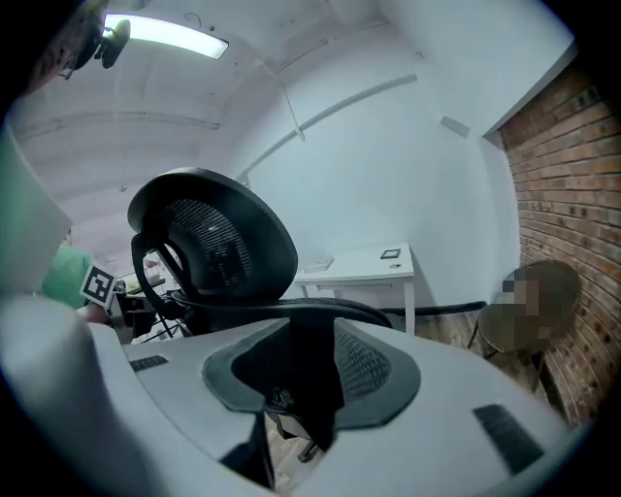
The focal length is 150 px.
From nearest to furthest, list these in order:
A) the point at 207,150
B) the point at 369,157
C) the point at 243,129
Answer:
the point at 369,157 < the point at 243,129 < the point at 207,150

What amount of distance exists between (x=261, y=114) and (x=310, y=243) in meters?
1.866

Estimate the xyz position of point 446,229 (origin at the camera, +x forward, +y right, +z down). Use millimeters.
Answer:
(936, 1098, -134)

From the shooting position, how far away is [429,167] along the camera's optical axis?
2.935ft

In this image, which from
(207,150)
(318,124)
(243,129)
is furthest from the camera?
(207,150)

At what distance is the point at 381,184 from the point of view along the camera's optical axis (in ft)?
3.719

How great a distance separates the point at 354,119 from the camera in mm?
1073

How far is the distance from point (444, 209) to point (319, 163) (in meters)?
1.208

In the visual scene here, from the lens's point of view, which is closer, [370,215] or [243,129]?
[370,215]

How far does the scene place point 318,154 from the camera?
1.345 m

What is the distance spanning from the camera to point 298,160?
1.478 m

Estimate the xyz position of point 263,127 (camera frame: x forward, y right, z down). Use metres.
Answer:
(1.550, -0.626, -1.543)

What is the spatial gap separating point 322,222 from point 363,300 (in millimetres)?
941

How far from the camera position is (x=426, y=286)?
3.653ft

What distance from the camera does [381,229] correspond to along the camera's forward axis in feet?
4.032

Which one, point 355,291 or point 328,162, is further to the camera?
point 355,291

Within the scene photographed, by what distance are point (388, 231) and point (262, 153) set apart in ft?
5.744

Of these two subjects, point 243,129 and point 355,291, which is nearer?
point 355,291

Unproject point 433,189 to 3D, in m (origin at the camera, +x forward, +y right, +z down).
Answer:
(0.926, 0.969, -0.449)

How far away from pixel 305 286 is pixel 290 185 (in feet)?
3.760

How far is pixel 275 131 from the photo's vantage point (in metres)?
1.480

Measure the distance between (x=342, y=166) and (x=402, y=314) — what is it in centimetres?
156.6

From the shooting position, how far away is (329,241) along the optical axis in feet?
5.041
